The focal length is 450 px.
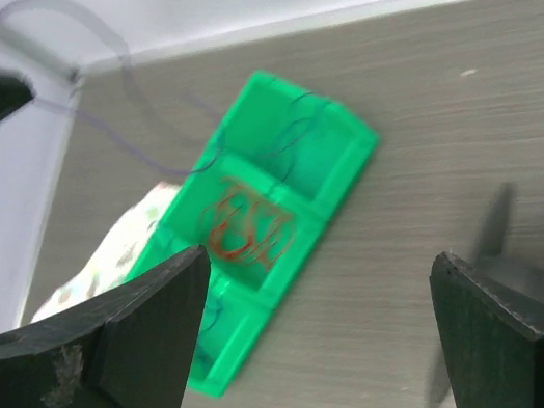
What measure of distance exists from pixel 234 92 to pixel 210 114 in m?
0.051

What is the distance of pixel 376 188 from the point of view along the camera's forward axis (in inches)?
21.25

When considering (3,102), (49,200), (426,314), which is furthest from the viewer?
(49,200)

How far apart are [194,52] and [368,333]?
542 mm

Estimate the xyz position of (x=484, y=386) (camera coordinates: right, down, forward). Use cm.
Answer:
(4.8, 4.1, 9.5)

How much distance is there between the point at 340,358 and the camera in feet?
1.657

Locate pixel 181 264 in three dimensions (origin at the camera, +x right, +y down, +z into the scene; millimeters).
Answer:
(-25, 17, 130)

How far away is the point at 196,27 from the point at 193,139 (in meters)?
0.203

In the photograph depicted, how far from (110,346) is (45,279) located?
792 millimetres

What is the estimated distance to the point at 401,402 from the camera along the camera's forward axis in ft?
1.505

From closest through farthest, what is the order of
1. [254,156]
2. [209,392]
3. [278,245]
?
1. [209,392]
2. [278,245]
3. [254,156]

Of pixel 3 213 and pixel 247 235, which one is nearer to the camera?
pixel 247 235

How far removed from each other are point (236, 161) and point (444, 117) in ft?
0.846

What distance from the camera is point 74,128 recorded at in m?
0.878

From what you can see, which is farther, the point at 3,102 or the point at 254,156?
the point at 254,156

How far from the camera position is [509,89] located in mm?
488

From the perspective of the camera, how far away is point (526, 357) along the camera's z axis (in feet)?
0.243

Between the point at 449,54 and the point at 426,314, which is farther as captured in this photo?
the point at 449,54

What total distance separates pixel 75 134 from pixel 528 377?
2.973 feet

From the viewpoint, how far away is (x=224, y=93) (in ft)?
2.334

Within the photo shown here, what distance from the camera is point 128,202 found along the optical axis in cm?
74.9

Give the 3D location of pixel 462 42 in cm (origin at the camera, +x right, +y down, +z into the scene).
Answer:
(23.8, -20.3, 53.4)

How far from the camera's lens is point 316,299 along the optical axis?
1.770 ft
